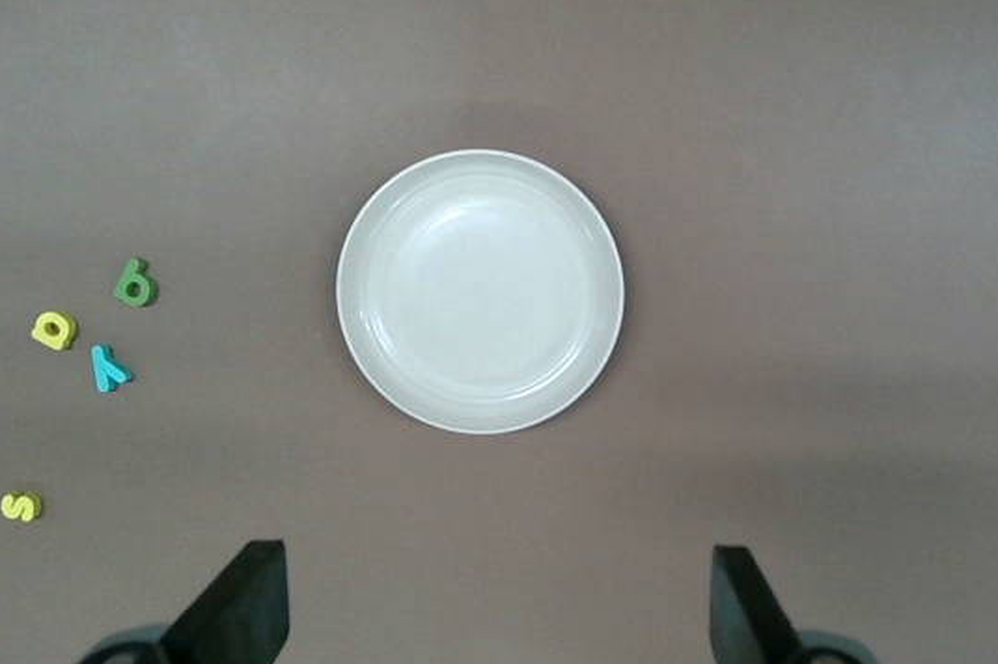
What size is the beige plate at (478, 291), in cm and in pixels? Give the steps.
True span ~ 19.9 cm
Edges: (336, 291), (623, 291)
Apparent span = 623 - 336 = 287 px
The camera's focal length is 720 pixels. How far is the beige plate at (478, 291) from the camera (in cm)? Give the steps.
Distance from the camera = focal length * true span / apparent span = 720 * 19.9 / 287 = 49.9 cm
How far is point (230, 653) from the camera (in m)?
0.123
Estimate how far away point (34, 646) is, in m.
0.567
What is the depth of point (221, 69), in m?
0.507
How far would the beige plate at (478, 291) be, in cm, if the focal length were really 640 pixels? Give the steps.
Distance from the camera = focal length * true span / apparent span = 640 * 19.9 / 287 = 44.4 cm
